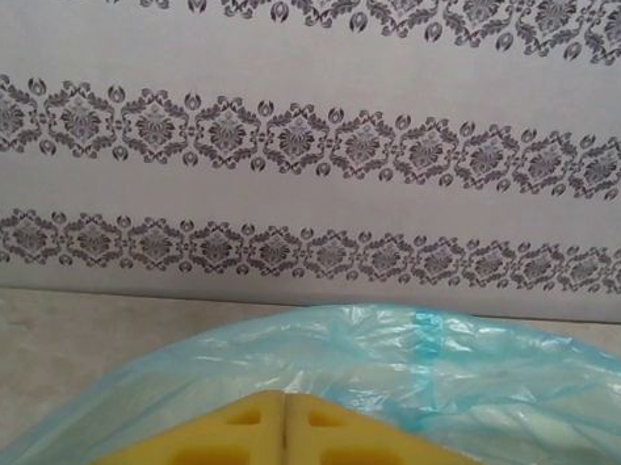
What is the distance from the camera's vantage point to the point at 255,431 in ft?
0.246

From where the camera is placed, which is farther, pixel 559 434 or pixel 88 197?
pixel 88 197

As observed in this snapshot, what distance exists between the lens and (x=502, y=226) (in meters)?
0.545

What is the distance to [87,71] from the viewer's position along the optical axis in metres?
0.384

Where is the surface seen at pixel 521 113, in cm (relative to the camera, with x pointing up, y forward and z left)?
(10.3, 45.8, -18.3)

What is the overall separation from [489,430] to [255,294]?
393 millimetres

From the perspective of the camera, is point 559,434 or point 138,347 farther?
point 138,347

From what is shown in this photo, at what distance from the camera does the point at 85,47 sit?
0.372m

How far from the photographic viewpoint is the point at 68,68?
1.251 feet

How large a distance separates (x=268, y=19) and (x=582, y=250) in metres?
0.426

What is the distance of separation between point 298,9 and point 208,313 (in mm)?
316

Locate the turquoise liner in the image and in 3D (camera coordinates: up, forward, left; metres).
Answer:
(487, 371), at (-0.052, 0.199, -0.067)

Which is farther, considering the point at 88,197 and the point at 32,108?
the point at 88,197

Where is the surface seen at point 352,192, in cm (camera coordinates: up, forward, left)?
(3.8, 49.3, -3.9)

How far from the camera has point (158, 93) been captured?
0.404 metres

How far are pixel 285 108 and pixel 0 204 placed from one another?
27.5 centimetres

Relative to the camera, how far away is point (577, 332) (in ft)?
2.058

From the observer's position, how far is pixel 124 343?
497 mm
